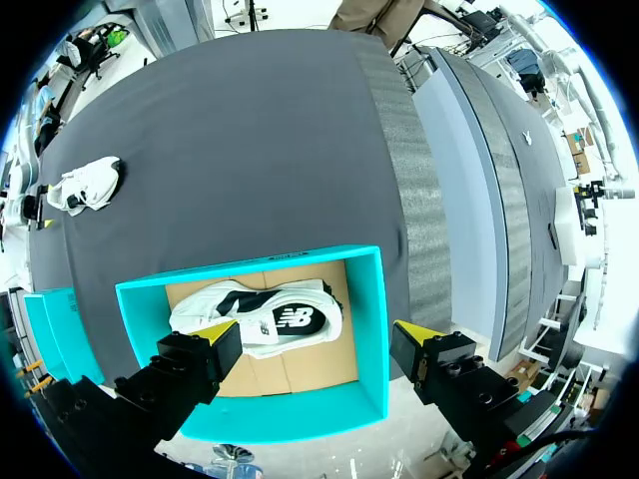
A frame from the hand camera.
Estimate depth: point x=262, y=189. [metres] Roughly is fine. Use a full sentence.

In camera coordinates, point x=262, y=189 has a depth of 0.36 m.

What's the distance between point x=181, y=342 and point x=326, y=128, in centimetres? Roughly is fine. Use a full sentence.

The 3D distance between point x=181, y=342 and point x=326, y=128 comes to 42 cm.

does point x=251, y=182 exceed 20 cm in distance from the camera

Yes

